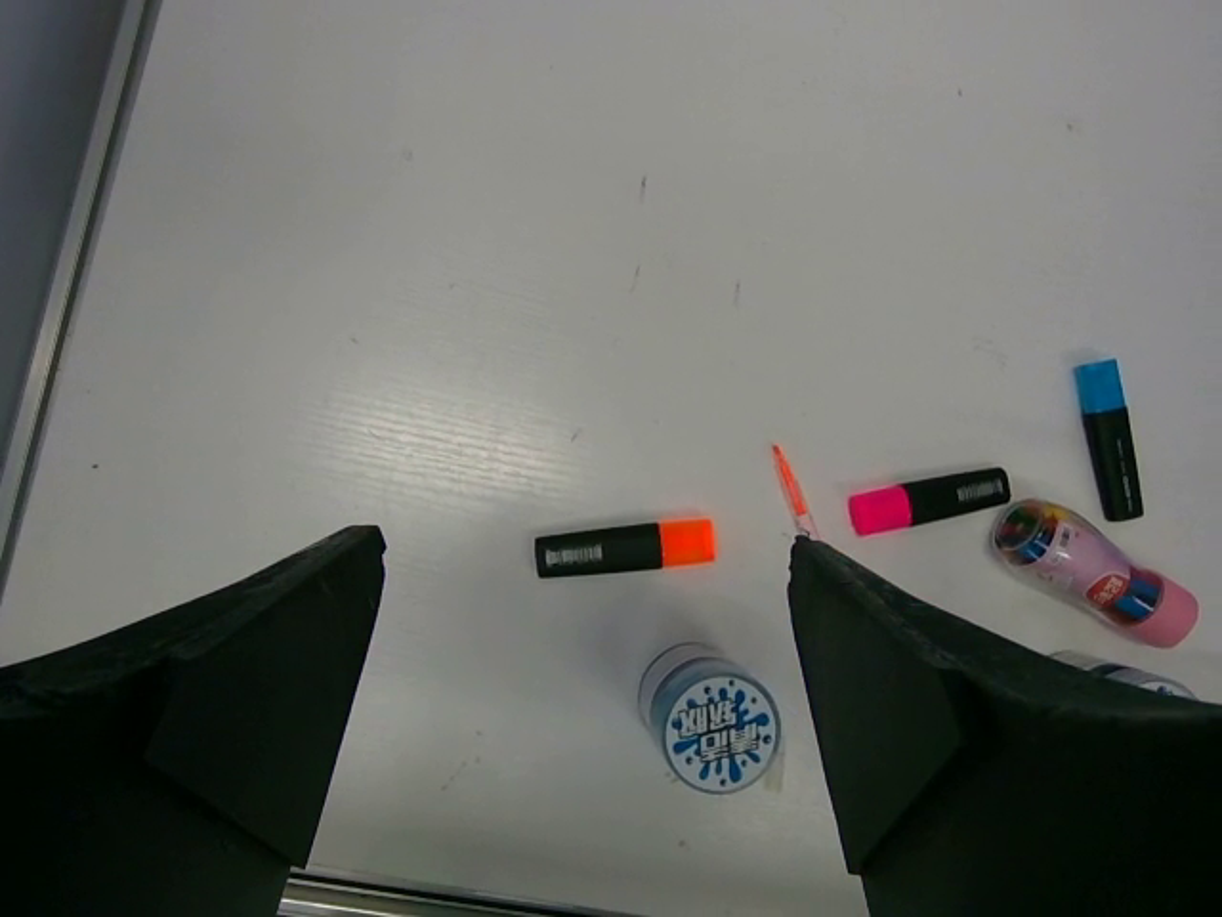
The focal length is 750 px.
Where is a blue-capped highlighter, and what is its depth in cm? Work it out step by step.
Pixel: (1100, 392)
Edge pixels: (1095, 364), (1124, 518)
Span in the image = sqrt((1124 - 1095)^2 + (518 - 364)^2) = 157 px
Real span ≈ 10.2 cm
Depth = focal length * real span / span in the image = 750 * 10.2 / 157 = 48.7 cm
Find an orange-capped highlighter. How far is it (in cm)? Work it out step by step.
Pixel: (652, 545)
Edge pixels: (535, 559), (715, 538)
Span in the image = sqrt((715 - 535)^2 + (559 - 538)^2) = 181 px
Real span ≈ 10.6 cm
Depth = focal length * real span / span in the image = 750 * 10.6 / 181 = 43.9 cm
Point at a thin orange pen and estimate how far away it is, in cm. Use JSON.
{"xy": [791, 488], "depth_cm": 46.2}
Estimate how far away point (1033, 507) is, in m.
0.454
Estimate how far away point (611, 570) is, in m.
0.436
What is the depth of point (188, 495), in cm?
41.9
